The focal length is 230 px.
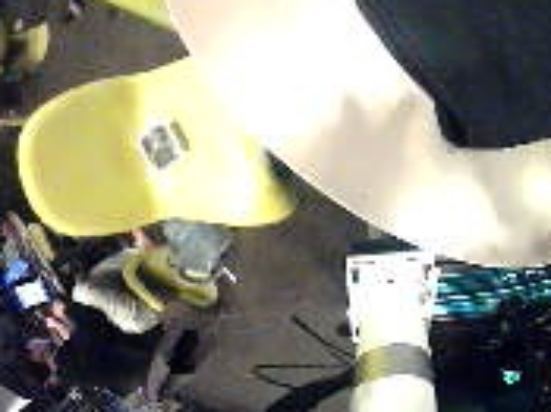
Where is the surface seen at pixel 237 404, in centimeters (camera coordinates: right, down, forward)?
(-39.3, 236.6, 225.8)

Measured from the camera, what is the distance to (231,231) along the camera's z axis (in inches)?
48.53

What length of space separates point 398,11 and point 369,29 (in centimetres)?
3.4

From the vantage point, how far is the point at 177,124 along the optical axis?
64.6 cm

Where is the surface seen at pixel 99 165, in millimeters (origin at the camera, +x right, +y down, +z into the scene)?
(-533, -125, 594)

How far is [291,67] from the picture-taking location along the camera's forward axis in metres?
0.219

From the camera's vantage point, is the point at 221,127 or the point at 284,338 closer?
the point at 221,127

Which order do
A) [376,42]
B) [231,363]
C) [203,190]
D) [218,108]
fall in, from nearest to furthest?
[376,42], [218,108], [203,190], [231,363]

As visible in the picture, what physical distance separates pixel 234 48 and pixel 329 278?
1.246 metres

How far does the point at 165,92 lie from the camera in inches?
24.15

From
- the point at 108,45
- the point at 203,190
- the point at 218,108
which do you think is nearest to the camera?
the point at 218,108

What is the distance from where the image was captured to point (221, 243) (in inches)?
46.39

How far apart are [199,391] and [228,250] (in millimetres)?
2472

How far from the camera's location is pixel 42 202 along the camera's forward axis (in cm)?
44.7

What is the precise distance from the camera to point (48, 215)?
0.463 metres

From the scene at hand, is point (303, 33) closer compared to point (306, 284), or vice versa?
point (303, 33)

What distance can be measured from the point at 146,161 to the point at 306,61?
69.5 centimetres

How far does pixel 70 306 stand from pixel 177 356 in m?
0.629

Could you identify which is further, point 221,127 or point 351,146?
point 221,127

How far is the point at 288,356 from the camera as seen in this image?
1.610 m

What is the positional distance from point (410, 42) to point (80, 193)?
2.575ft

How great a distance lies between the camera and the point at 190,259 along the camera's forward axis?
4.100 ft

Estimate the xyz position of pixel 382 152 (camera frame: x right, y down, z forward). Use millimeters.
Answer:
(108, -53, 225)
